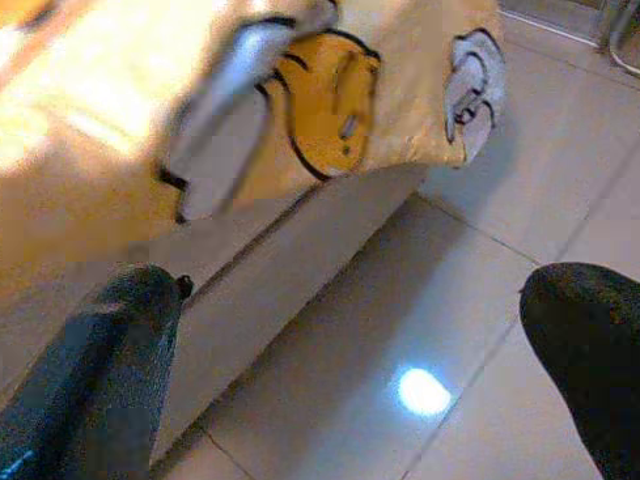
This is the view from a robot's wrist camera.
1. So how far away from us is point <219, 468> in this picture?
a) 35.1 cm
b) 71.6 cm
b
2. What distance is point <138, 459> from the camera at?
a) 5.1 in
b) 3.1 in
b
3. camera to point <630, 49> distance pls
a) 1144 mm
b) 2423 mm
a
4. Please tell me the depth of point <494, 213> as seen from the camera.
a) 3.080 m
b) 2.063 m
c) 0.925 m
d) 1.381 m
c
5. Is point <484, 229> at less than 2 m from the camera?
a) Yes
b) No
a
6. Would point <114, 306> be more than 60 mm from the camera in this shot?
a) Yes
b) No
a
